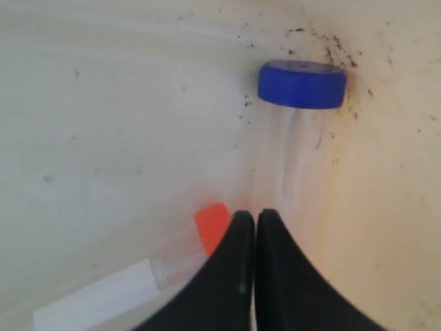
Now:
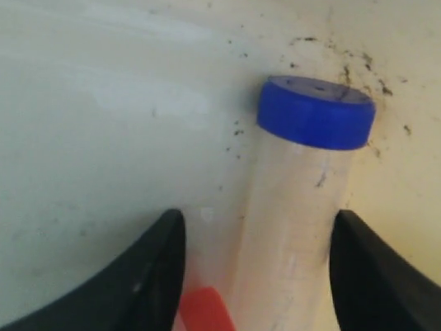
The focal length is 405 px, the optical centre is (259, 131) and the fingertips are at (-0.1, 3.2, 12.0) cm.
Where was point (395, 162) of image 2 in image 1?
[365, 120]
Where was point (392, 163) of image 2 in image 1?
[364, 121]
